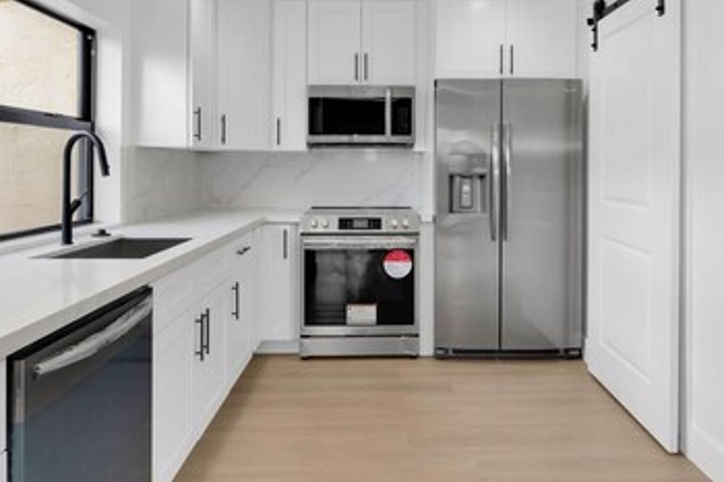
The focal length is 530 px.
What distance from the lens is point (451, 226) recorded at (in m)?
3.33

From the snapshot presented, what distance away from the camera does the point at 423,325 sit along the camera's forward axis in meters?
3.51

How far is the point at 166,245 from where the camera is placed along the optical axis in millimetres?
2402

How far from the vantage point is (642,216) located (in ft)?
8.10

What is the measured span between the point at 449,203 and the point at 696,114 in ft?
4.97

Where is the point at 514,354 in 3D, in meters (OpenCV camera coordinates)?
(0.96, 0.69, 3.41)

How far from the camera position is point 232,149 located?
12.1 feet

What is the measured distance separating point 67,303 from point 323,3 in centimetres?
291

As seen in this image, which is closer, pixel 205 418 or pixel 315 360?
pixel 205 418

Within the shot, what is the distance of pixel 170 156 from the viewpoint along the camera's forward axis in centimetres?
343

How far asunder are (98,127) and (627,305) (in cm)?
291

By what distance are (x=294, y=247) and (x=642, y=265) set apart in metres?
2.01

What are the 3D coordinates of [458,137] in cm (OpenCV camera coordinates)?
(61, -66, 325)

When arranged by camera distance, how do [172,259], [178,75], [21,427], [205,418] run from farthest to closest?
[178,75], [205,418], [172,259], [21,427]

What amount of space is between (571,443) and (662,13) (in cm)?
195

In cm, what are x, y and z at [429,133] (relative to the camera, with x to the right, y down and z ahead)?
(47, -76, 358)

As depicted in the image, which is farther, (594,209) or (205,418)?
(594,209)

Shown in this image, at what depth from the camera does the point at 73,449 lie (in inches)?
51.9

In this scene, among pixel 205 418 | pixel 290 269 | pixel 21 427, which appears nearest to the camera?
pixel 21 427

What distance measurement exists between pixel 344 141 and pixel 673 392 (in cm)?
234

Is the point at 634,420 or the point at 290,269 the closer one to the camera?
the point at 634,420

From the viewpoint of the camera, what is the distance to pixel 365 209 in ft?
12.5

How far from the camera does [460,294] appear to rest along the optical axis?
338 cm
